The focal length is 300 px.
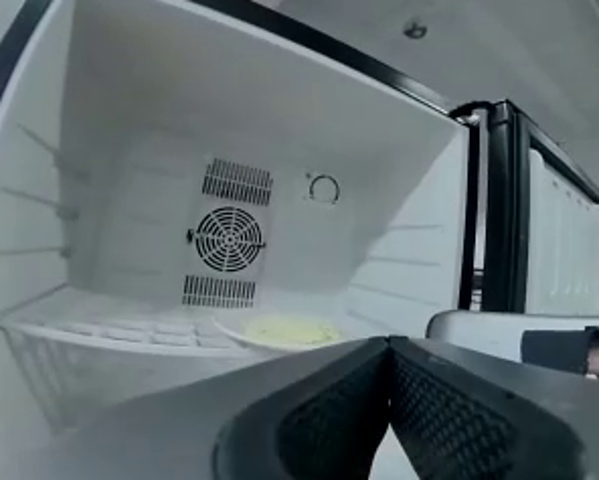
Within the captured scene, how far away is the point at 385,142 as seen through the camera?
33.4cm

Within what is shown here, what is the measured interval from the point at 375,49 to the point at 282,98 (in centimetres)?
343.6

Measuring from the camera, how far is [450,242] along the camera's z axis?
273mm

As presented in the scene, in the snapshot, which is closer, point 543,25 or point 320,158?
point 320,158

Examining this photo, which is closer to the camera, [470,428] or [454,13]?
[470,428]

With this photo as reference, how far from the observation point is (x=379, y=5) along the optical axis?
91.99 inches

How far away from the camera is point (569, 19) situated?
1645mm

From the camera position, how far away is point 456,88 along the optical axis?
318.9cm

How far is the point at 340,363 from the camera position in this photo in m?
0.094

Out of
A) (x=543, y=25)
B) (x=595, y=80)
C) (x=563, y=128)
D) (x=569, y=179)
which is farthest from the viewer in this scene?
(x=563, y=128)

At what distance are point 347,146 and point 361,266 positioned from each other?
162mm

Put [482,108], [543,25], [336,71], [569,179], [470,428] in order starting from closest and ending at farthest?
[470,428] → [336,71] → [482,108] → [569,179] → [543,25]

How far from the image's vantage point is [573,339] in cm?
8.7

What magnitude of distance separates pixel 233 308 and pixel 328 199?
7.72 inches

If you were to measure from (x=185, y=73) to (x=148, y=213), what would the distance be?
172mm

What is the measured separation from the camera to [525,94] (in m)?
2.887

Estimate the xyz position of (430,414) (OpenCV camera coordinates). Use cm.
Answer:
(3.6, 5.4, 8.2)

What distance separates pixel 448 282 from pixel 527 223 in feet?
0.310

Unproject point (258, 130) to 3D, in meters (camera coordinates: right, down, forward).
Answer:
(-0.053, -0.130, 0.359)

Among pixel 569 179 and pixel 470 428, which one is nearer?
pixel 470 428

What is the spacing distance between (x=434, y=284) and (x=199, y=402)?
262mm

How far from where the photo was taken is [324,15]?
2626mm

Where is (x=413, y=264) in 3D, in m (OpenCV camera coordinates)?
(0.123, 0.029, 0.318)
